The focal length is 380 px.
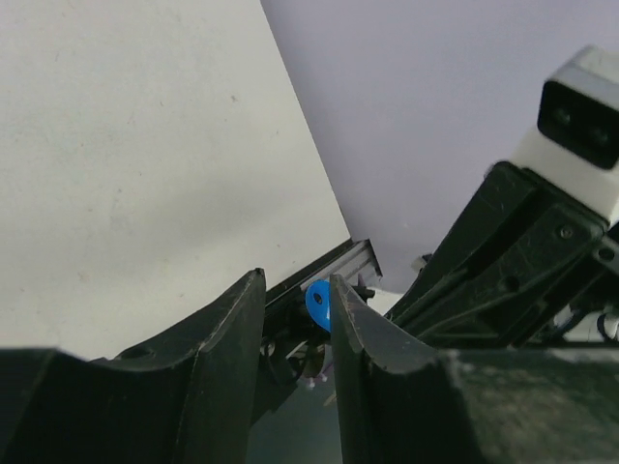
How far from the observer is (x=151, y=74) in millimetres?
530

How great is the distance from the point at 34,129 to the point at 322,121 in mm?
545

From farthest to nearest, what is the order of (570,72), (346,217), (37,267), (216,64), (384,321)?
(346,217)
(216,64)
(37,267)
(570,72)
(384,321)

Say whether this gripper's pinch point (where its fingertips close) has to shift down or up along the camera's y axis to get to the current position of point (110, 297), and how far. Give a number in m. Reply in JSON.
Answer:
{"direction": "down", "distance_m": 0.051}

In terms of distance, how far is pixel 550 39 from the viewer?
0.568 metres

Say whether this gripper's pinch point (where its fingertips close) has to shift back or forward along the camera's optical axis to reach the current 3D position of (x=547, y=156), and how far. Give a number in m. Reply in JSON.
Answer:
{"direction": "forward", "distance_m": 0.038}

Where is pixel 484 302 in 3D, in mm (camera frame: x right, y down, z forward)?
(84, 31, 180)

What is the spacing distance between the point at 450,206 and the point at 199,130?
475 mm

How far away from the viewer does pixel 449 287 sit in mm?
195

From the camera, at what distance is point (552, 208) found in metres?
0.174

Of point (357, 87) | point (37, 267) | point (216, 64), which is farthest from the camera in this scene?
point (357, 87)

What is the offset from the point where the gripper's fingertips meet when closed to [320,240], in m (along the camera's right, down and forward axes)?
(0.030, -0.010, 0.587)

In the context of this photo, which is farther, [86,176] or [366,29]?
[366,29]

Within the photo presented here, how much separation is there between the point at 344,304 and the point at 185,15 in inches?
25.82

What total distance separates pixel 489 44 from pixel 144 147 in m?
0.559

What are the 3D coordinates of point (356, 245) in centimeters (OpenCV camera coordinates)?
(10.7, 1.9, 83.4)

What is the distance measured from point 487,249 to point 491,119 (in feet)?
1.778

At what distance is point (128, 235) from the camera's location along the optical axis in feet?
1.496

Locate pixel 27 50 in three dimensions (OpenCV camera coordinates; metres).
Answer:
(-0.311, -0.206, 0.418)

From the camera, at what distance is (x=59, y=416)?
3.3 centimetres

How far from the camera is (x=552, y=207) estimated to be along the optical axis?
0.175m

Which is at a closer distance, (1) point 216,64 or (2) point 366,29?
(1) point 216,64

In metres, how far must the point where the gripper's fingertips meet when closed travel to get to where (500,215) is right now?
0.111

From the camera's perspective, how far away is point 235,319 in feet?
0.313

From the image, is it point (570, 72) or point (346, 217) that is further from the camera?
point (346, 217)

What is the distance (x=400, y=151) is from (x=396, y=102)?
0.301 feet

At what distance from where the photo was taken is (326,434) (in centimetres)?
63.5
